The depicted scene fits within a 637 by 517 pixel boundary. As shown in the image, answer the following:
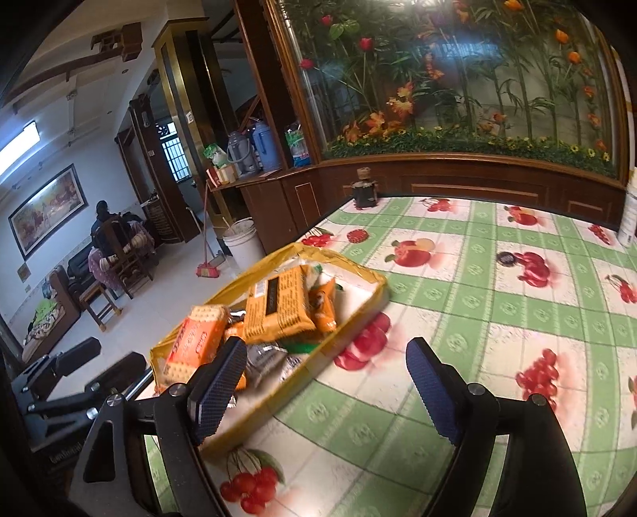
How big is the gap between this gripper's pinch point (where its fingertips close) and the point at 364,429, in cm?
11.9

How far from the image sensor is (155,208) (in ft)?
10.786

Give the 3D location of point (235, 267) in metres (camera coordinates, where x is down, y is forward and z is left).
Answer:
(-0.061, 2.160, 0.822)

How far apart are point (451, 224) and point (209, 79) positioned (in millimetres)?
2321

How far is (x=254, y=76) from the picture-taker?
1119mm

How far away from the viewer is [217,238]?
2.363 metres

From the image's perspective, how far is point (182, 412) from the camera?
0.203 feet

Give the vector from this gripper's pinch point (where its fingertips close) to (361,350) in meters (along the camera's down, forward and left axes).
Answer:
(0.047, 0.128, -0.038)

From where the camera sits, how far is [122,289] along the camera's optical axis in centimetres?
249.6

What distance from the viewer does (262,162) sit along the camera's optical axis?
4.954 ft

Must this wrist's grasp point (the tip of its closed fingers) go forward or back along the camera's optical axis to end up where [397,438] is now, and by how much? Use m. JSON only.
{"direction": "forward", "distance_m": 0.039}

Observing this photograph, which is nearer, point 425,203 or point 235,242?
point 425,203

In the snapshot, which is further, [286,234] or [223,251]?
[223,251]

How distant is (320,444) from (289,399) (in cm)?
5.7

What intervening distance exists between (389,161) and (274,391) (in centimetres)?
120.7

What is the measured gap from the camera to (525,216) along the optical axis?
0.371 metres

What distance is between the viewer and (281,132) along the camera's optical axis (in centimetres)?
136.3

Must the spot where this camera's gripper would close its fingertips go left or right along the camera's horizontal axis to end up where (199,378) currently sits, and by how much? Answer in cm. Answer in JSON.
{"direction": "left", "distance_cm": 5.0}

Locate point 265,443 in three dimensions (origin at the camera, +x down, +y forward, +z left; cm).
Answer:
(16.2, 18.9, 5.7)

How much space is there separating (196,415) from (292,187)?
1488 millimetres

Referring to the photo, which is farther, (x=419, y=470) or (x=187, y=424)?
(x=419, y=470)

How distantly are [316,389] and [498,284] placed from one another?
26.5 cm

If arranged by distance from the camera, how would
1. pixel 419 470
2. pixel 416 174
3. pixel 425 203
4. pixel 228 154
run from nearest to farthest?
pixel 419 470, pixel 425 203, pixel 416 174, pixel 228 154

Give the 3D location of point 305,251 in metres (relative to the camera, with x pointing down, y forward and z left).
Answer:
(-0.036, 0.385, 0.031)

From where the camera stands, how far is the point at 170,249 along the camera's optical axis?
10.775 feet

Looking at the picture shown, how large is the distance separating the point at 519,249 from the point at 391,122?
1.023m

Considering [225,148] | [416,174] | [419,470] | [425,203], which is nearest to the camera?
[419,470]
